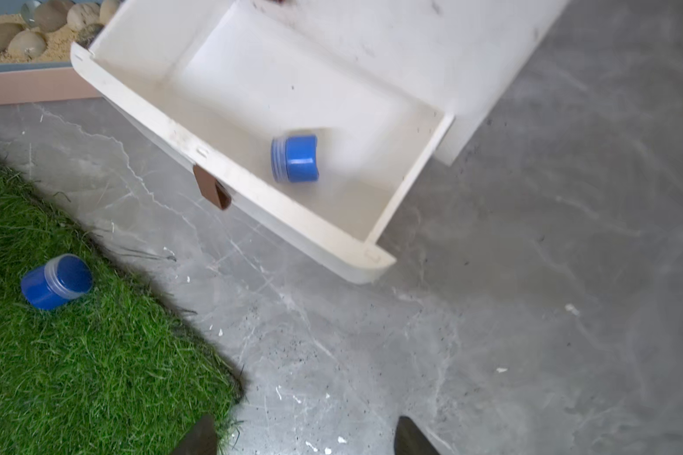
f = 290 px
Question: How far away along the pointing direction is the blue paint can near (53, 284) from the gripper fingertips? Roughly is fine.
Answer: 14 cm

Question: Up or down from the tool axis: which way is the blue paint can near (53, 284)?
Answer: down

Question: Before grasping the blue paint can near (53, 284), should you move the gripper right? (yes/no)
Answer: no

